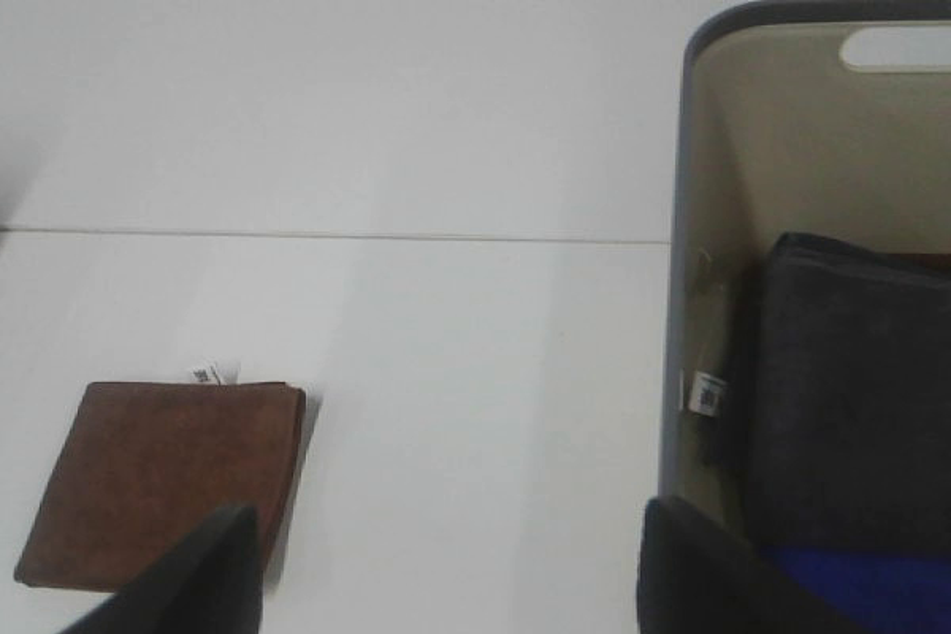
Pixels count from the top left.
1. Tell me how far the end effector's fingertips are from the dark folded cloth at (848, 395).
40.8cm.
